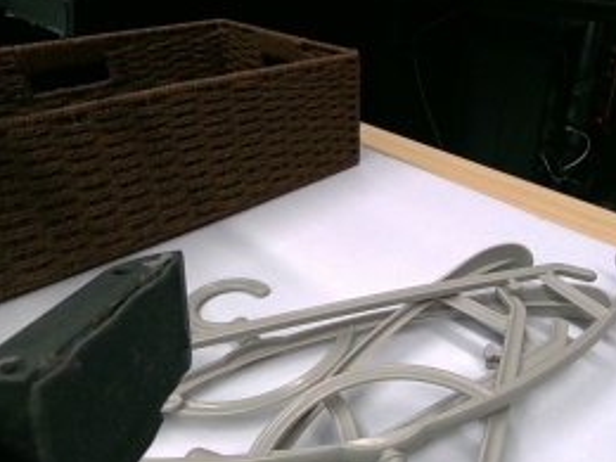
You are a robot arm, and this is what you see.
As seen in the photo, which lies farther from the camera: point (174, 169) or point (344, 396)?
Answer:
point (174, 169)
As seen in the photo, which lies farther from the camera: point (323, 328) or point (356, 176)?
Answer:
point (356, 176)
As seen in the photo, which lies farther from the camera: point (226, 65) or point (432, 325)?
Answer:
point (226, 65)
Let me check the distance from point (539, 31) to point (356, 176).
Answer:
97.5 centimeters
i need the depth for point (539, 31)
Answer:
122.8 centimeters
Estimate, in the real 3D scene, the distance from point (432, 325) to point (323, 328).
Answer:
7.2 centimeters
